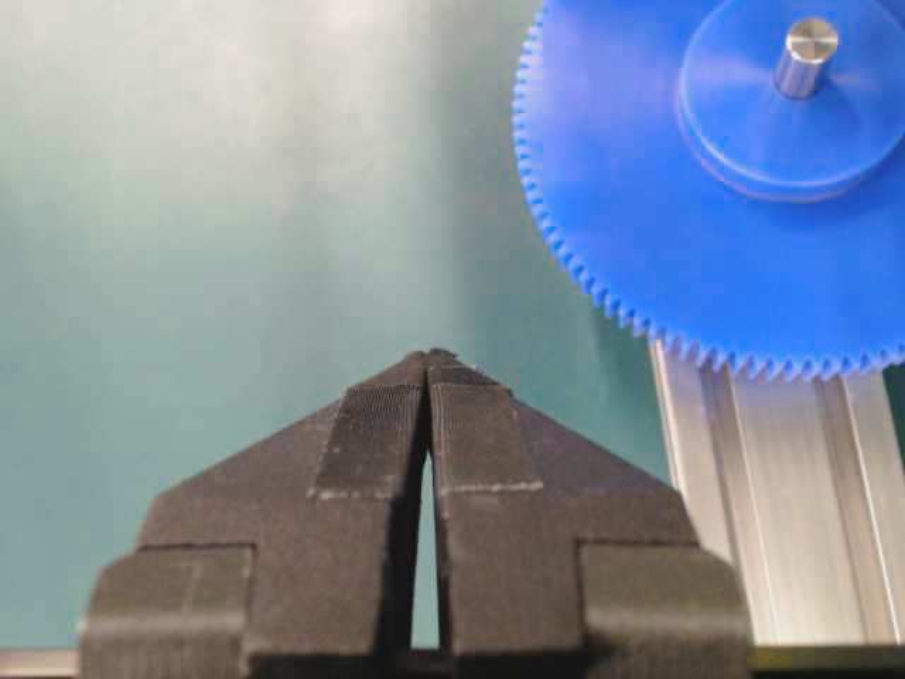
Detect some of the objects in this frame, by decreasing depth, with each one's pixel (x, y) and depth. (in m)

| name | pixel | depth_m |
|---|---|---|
| blue plastic gear | [617, 186] | 0.248 |
| metal shaft | [810, 44] | 0.219 |

